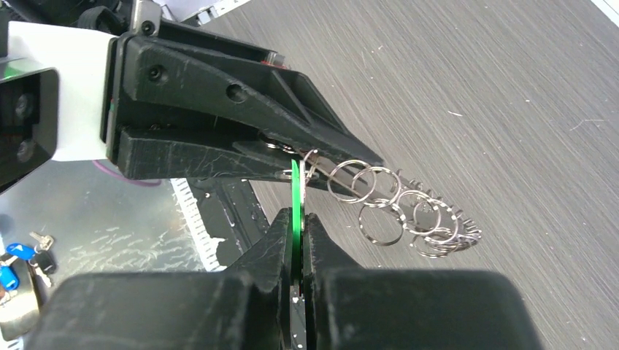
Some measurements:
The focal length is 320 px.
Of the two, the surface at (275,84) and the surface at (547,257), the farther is the surface at (547,257).
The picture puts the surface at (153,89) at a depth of 12.8 centimetres.
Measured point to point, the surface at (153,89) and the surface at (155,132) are 2.4 centimetres apart.
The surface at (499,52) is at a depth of 56.6 centimetres.
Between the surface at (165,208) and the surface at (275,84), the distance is 46.8 centimetres.
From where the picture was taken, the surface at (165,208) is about 56.5 centimetres away.
